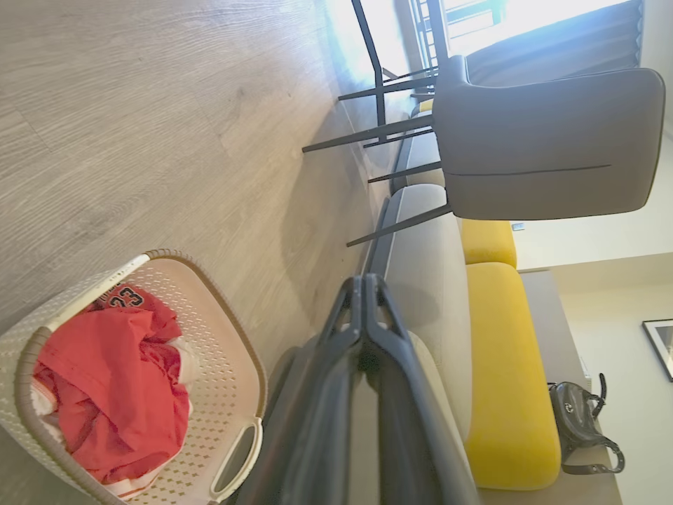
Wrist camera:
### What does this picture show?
A sideways view of a living room with a laundry basket of red clothes on a wooden floor, a grey chair, and a grey sofa with yellow cushions, seen past a dark gripper.

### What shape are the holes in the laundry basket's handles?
Elongated, with rounded ends

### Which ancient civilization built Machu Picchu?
The Inca

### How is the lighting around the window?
Very bright and overexposed

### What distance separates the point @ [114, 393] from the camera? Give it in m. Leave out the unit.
0.41

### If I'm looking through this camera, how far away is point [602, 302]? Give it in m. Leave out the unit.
2.41

